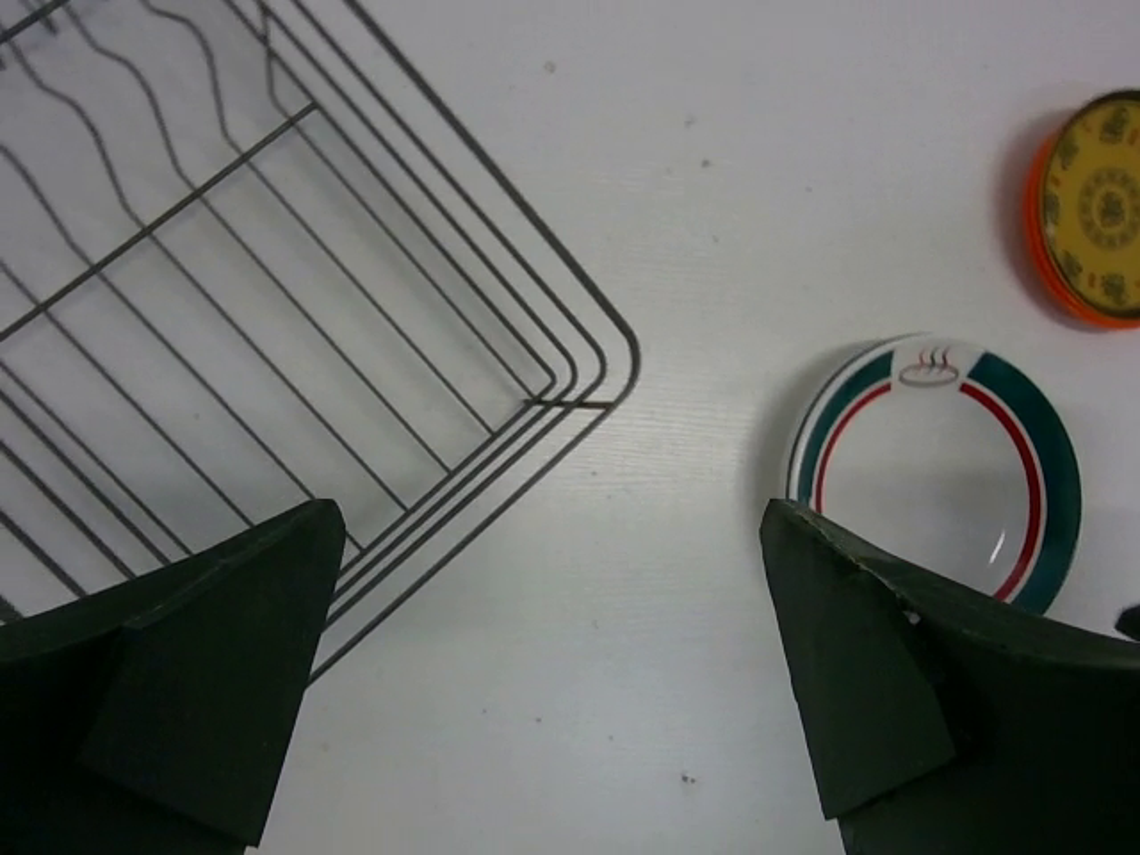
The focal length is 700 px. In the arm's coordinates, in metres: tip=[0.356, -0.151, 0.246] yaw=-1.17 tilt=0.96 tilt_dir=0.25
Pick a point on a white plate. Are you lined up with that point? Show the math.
White plate: at (932, 449)
Going straight down, the gripper lands at: (474, 494)
Error right in the picture ≈ 0.290 m
Error up in the picture ≈ 0.026 m
Picture right, in the arm's axes = (cos(yaw), sin(yaw)) = (cos(-1.17), sin(-1.17)) = (0.390, -0.921)
Picture up, in the arm's axes = (-sin(yaw), cos(yaw)) = (0.921, 0.390)
Move = error right * picture right + error up * picture up = 0.290 * (0.390, -0.921) + 0.026 * (0.921, 0.390) = (0.137, -0.257) m
New position = tip + move = (0.356, -0.151) + (0.137, -0.257) = (0.493, -0.408) m
Distance to move = sqrt(0.137^2 + (-0.257)^2) = 0.291 m
Lined up (within 0.02 m)? 0.291 >= 0.02, so no
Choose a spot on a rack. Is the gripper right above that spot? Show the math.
Rack: at (282, 293)
Going straight down, the gripper lands at: (474, 494)
Error right in the picture ≈ -0.102 m
Error up in the picture ≈ 0.107 m
Picture right, in the arm's axes = (cos(yaw), sin(yaw)) = (cos(-1.17), sin(-1.17)) = (0.390, -0.921)
Picture up, in the arm's axes = (-sin(yaw), cos(yaw)) = (0.921, 0.390)
Move = error right * picture right + error up * picture up = -0.102 * (0.390, -0.921) + 0.107 * (0.921, 0.390) = (0.059, 0.136) m
New position = tip + move = (0.356, -0.151) + (0.059, 0.136) = (0.415, -0.015) m
Distance to move = sqrt(0.059^2 + 0.136^2) = 0.148 m
Lined up (within 0.02 m)? 0.148 >= 0.02, so no
